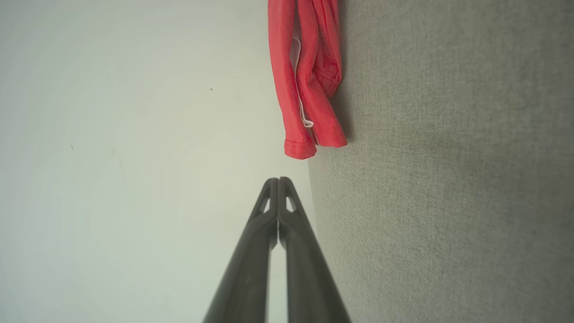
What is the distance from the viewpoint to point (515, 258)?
8.4 cm

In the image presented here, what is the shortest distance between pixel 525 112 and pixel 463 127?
0.025m

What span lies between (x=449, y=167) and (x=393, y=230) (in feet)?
0.230

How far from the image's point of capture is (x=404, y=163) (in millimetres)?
144

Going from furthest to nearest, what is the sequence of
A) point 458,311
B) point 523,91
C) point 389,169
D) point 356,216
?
point 356,216
point 389,169
point 458,311
point 523,91

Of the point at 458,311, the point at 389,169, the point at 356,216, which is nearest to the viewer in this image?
the point at 458,311

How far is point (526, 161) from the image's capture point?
0.078m

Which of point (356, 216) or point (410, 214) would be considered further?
point (356, 216)

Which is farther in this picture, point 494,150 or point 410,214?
point 410,214

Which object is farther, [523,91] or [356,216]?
[356,216]

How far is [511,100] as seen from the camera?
7.9cm

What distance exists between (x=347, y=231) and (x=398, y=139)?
135 mm

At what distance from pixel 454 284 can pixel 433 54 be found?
120mm

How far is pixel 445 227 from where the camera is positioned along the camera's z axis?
117 millimetres

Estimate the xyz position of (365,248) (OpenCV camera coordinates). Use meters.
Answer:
(0.075, 0.083, 0.206)

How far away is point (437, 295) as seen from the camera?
12.4cm

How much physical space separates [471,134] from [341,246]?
8.04 inches

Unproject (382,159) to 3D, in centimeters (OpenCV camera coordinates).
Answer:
(7.3, 0.0, 16.8)

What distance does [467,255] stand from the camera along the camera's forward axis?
105mm

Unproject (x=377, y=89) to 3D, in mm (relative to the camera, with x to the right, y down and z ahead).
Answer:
(67, -52, 162)

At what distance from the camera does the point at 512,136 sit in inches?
3.19

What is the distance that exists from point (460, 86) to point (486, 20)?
0.087 ft

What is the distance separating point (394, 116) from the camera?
146mm
